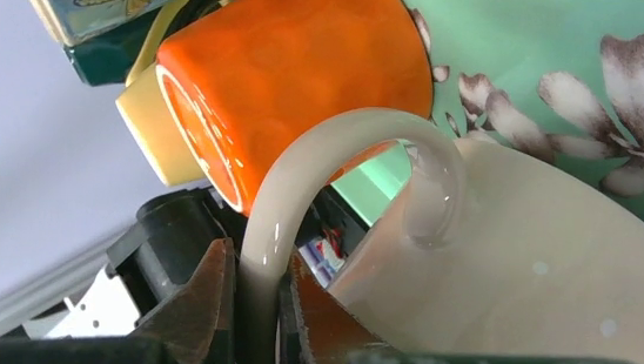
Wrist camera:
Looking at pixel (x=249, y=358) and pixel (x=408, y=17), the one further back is pixel (x=408, y=17).
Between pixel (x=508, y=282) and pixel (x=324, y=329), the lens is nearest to pixel (x=324, y=329).
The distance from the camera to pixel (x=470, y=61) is 7.2 inches.
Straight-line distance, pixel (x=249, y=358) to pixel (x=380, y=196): 7.6 inches.
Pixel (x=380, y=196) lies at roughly 11.8 inches from the camera.
